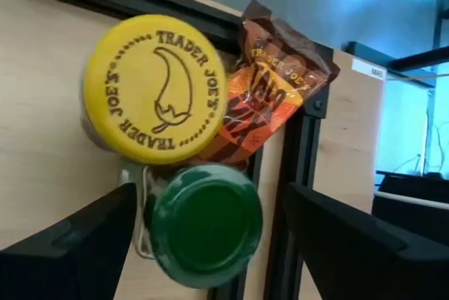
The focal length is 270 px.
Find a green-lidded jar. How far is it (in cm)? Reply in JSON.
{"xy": [206, 222], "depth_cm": 9.8}
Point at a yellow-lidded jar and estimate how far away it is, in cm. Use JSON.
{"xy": [154, 87], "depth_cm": 8.9}
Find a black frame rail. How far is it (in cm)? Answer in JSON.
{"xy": [298, 167], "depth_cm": 22.3}
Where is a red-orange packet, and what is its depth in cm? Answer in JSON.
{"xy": [271, 79], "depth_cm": 18.7}
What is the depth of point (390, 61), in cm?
156.0
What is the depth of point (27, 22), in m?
0.17
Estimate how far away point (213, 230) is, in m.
0.10
